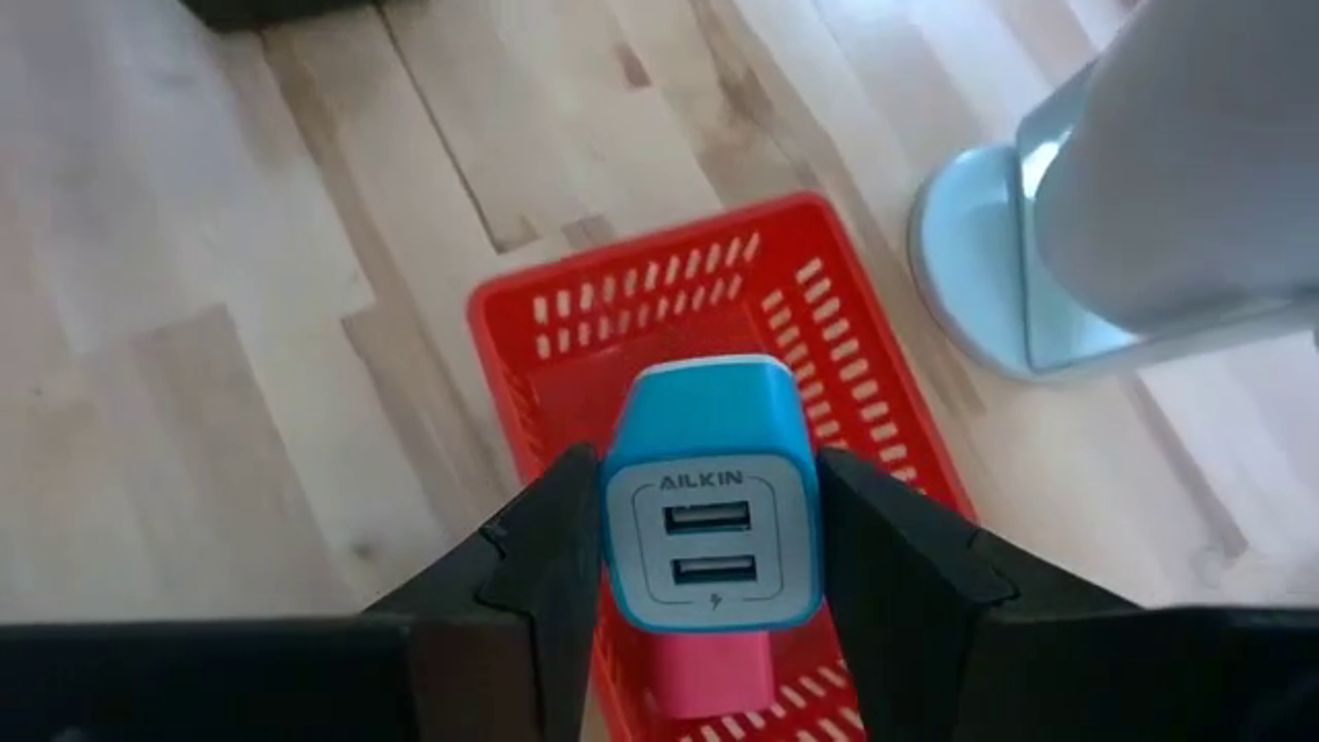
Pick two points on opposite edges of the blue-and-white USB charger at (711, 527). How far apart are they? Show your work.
Actual size ≈ 4.3 cm
Edges: (703, 359), (717, 628)
Size in pixels = √((717 - 703)² + (628 - 359)²) = 269 px
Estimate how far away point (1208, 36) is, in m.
0.142
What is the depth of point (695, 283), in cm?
22.1
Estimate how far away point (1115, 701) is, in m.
0.045
